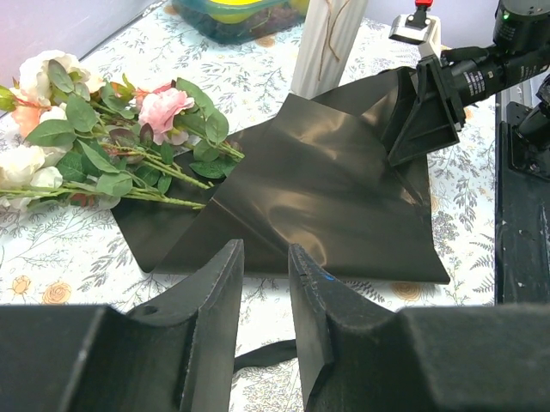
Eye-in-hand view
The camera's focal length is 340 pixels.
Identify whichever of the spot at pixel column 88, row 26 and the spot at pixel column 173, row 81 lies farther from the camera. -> The spot at pixel column 88, row 26.
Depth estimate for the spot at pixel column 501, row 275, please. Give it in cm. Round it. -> 44 centimeters.
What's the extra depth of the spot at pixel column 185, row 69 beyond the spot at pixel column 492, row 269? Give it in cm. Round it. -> 14 centimeters.
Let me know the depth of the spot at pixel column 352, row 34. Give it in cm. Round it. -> 49 centimeters.
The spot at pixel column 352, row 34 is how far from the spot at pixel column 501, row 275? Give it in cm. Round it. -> 40 centimeters.
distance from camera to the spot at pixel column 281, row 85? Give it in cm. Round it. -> 60 centimeters.
